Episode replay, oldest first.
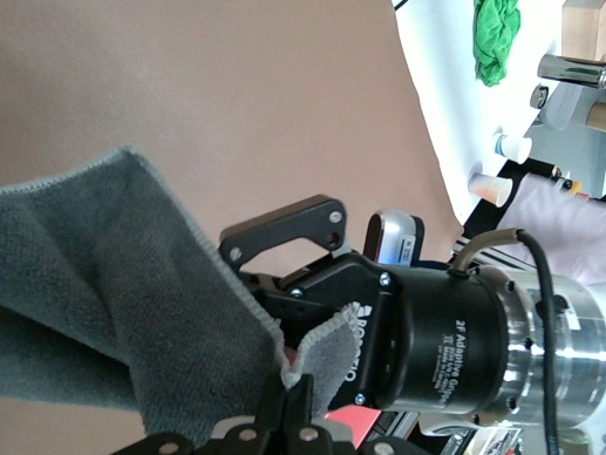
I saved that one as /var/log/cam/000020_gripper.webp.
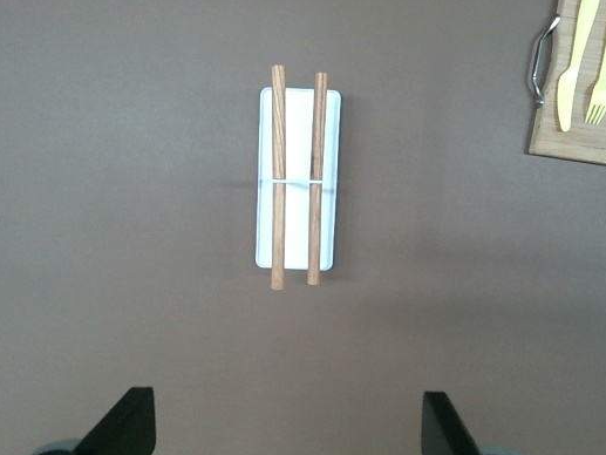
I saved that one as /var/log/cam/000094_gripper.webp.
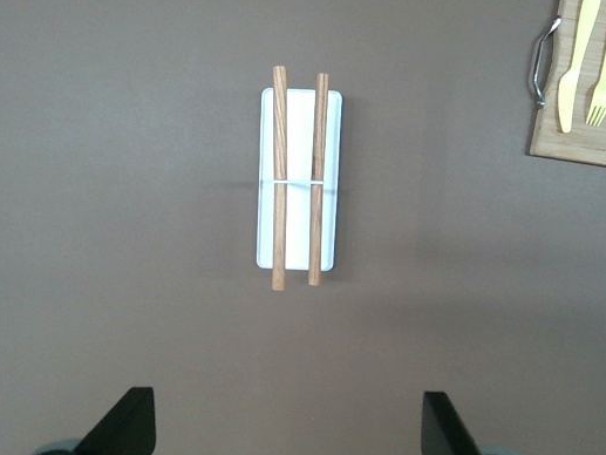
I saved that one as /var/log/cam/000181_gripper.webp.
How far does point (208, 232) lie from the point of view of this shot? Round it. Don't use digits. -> Sixty-four centimetres.
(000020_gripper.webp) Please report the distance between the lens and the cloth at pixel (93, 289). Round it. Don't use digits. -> Eighteen centimetres.
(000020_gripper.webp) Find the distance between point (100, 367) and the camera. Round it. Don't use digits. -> Nineteen centimetres.
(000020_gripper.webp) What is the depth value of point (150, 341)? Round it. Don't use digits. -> Sixteen centimetres.
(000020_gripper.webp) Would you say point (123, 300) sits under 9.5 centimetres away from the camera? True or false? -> False.
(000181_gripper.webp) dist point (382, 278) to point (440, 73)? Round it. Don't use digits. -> Twenty-nine centimetres.
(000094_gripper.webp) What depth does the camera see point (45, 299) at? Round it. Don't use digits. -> Sixty-five centimetres.
